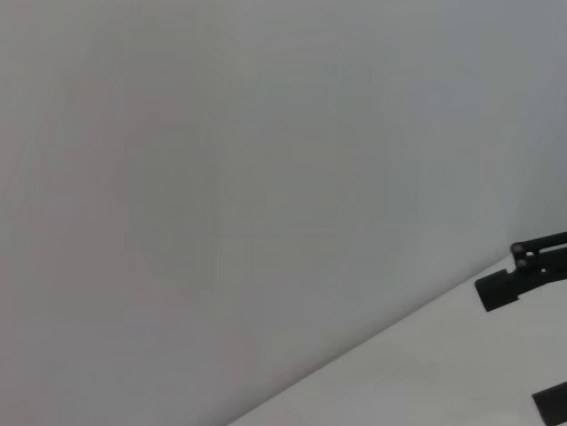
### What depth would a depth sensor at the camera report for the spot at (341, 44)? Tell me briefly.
I'd say 459mm.

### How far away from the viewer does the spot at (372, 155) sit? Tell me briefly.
It's 520mm away.

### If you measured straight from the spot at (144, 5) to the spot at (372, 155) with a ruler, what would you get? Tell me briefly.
228mm or so.

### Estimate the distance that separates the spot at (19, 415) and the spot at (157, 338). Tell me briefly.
Just about 92mm.

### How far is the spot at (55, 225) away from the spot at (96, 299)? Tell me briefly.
Approximately 56mm.

